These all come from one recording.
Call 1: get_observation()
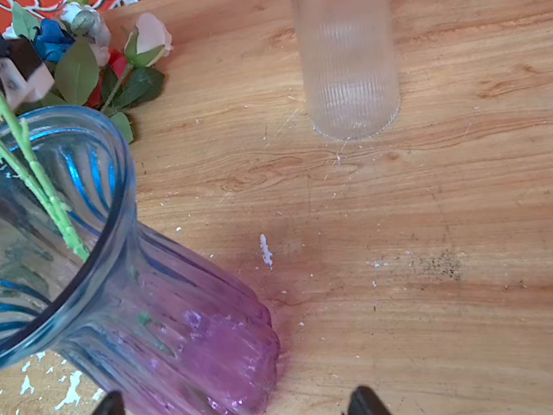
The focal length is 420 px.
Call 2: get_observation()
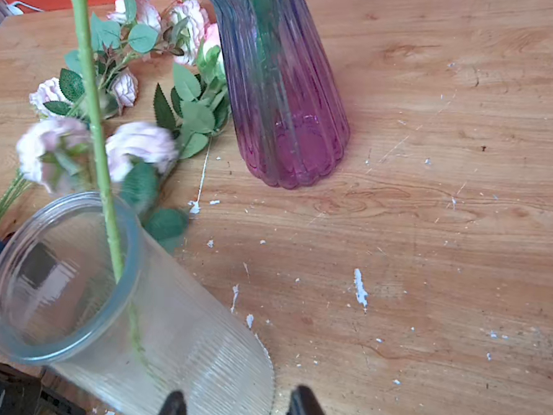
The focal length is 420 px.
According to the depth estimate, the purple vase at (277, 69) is 30 cm from the camera.
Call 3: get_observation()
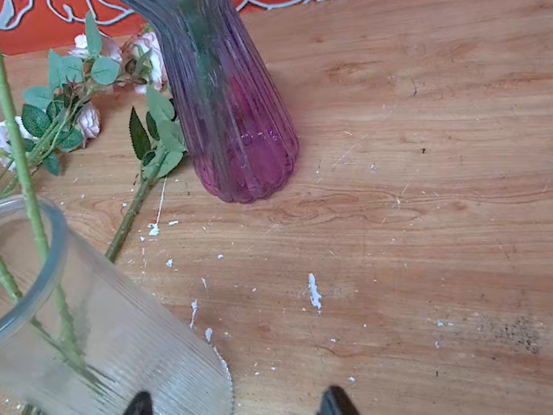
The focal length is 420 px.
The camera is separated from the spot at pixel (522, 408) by 27 cm.
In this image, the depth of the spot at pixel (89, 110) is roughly 51 cm.
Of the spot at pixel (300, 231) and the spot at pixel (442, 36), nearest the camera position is the spot at pixel (300, 231).
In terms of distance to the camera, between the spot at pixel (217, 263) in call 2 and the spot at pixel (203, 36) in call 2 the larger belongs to the spot at pixel (203, 36) in call 2.
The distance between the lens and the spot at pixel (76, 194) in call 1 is 18 cm.
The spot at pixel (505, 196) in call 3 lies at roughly 35 cm from the camera.
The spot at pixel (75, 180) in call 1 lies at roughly 18 cm from the camera.
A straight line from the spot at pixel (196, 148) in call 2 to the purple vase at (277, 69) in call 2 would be 17 cm long.
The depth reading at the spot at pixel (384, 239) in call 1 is 34 cm.
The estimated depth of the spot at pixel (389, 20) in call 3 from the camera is 52 cm.
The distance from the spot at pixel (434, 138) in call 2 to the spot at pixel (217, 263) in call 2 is 23 cm.
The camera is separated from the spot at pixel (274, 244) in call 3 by 37 cm.
